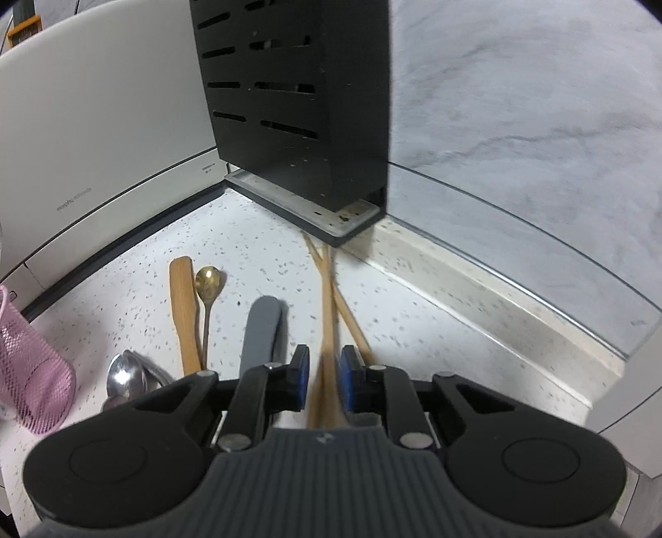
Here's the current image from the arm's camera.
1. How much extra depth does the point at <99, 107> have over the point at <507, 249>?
Around 3.5 cm deeper.
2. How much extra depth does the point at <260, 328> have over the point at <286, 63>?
Around 6.5 cm deeper.
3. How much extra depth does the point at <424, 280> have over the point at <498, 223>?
Around 5.9 cm deeper.
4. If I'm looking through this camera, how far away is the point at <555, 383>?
Estimated at 16.6 cm.
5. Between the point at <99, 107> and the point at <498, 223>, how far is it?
36.0 cm or so.
